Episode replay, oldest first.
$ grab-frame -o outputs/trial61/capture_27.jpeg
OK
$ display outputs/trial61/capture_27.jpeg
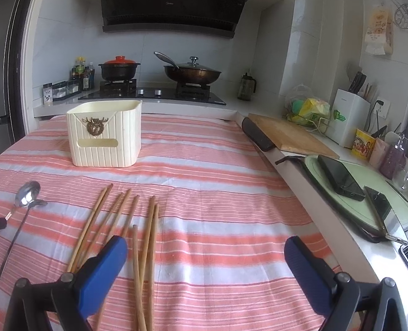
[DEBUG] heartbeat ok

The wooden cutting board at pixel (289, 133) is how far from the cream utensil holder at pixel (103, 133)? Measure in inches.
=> 20.0in
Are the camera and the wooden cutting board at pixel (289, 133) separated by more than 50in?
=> No
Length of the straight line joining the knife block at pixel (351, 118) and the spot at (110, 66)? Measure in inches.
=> 47.0in
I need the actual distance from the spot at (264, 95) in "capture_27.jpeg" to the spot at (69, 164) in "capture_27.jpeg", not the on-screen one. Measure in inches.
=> 40.2in
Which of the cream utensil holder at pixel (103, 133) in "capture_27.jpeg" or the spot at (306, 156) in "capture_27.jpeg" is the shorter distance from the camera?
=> The cream utensil holder at pixel (103, 133) in "capture_27.jpeg"
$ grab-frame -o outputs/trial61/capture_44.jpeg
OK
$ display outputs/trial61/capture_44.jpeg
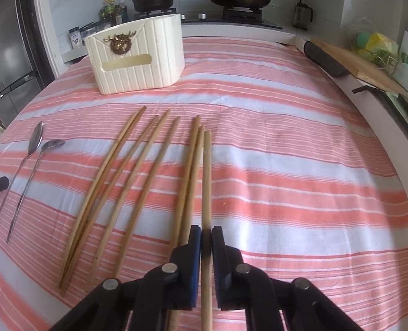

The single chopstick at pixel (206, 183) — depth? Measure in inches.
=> 6.5in
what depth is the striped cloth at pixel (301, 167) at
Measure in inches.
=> 7.2in
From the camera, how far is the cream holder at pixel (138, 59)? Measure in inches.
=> 10.4in
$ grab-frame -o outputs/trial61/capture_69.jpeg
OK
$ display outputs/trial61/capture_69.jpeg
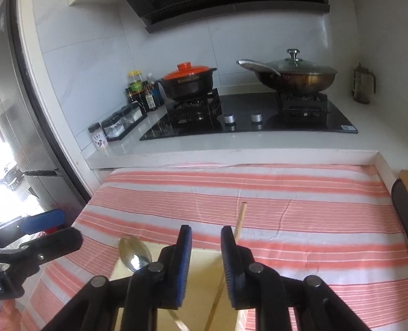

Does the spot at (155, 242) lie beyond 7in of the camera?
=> Yes
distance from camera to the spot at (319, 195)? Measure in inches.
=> 14.4in
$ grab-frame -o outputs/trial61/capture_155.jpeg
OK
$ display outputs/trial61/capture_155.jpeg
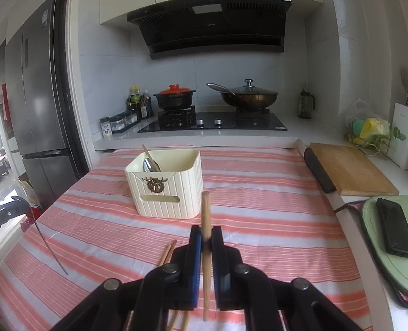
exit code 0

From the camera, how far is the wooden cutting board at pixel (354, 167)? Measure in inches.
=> 16.9in
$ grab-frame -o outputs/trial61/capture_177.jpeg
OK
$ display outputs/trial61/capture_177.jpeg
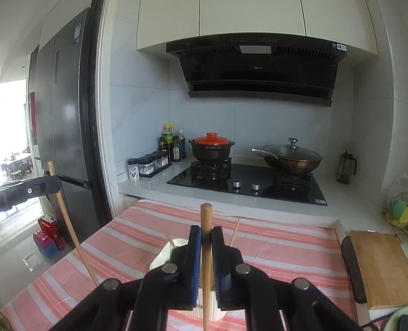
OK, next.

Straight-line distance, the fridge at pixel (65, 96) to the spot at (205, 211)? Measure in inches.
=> 46.5in
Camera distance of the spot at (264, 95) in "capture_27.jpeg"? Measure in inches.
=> 40.4in
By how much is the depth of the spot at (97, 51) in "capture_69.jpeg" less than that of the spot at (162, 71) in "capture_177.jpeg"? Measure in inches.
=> 18.9in
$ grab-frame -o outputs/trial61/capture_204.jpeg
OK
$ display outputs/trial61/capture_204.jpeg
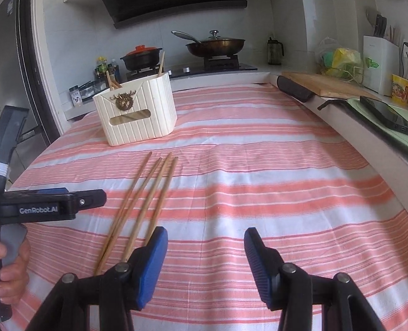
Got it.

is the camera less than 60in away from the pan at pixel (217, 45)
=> Yes
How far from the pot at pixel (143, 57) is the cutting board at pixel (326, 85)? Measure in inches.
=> 35.4in
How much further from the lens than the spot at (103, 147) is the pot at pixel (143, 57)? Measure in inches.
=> 18.8in
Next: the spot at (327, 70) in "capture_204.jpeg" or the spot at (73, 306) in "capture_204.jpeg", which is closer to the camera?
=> The spot at (73, 306) in "capture_204.jpeg"
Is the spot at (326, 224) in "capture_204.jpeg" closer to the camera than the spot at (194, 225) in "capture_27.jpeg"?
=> Yes
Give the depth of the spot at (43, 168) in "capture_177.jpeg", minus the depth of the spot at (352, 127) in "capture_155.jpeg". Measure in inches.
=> 21.7in
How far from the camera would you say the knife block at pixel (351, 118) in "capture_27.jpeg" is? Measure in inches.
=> 24.2in
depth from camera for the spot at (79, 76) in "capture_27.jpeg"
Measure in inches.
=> 38.5in
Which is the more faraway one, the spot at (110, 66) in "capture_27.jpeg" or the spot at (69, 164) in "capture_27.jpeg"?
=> The spot at (110, 66) in "capture_27.jpeg"
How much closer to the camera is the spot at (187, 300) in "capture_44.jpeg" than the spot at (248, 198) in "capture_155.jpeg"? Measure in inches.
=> 16.4in
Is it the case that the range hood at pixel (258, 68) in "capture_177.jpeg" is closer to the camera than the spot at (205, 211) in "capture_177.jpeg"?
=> No
